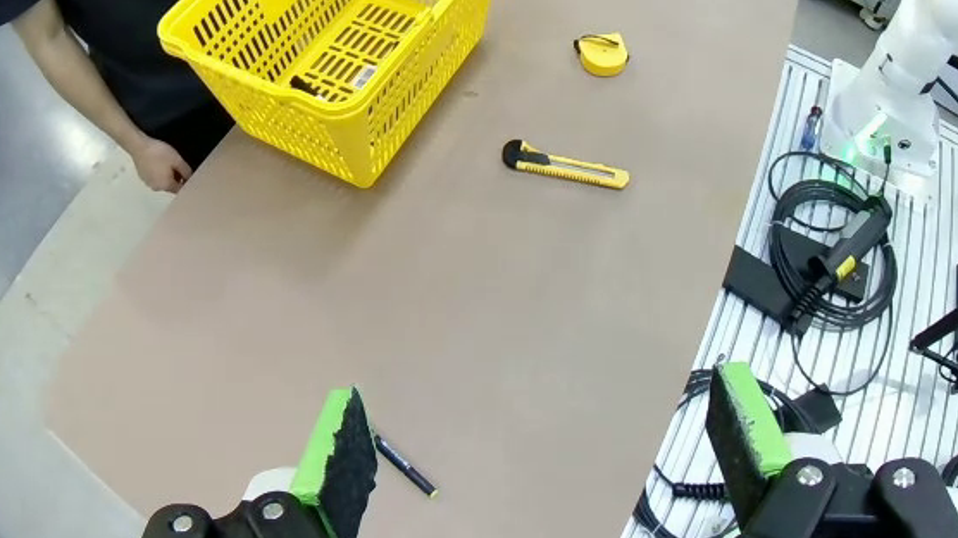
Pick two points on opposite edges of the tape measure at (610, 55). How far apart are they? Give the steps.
Physical span ≈ 6.5 cm
Edge pixels: (578, 55), (628, 55)
Span in the image = 628 - 578 = 50 px
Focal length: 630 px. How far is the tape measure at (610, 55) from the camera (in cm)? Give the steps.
Depth = focal length · physical span / span in the image = 630 · 6.5 / 50 = 81.9 cm
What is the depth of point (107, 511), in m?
1.21
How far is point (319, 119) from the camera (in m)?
0.54
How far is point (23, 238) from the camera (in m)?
1.57
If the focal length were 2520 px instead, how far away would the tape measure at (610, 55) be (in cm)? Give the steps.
Depth = focal length · physical span / span in the image = 2520 · 6.5 / 50 = 327.6 cm
